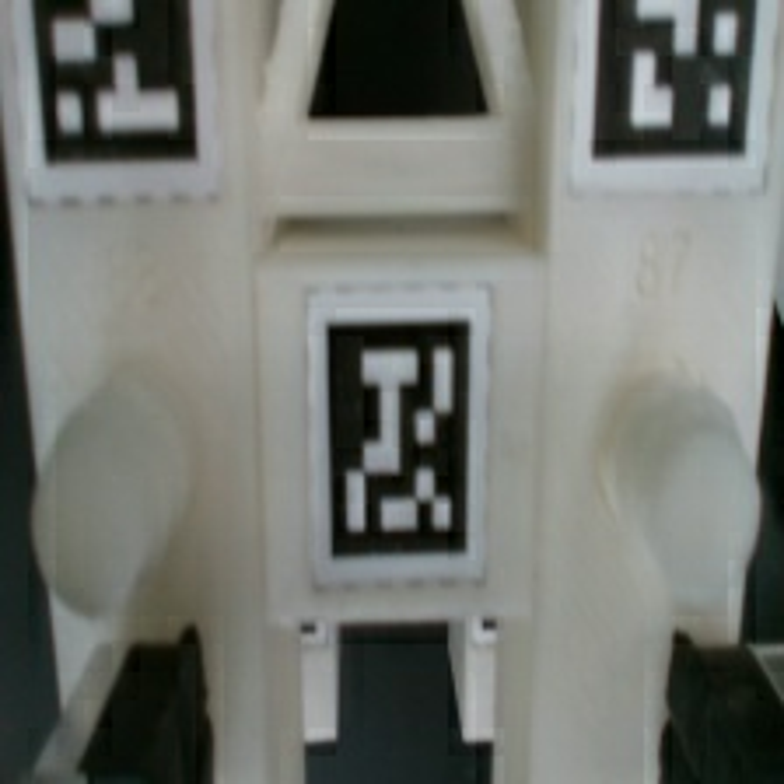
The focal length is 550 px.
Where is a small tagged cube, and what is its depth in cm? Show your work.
Pixel: (397, 376)
Edges: (313, 435), (484, 435)
Size in the image = 484 − 313 = 171 px
Physical size ≈ 2.5 cm
Depth = focal length × physical size ÷ size in the image = 550 × 2.5 ÷ 171 = 8.0 cm
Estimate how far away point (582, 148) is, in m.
0.07
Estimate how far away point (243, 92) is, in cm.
7.3
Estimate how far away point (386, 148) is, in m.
0.08
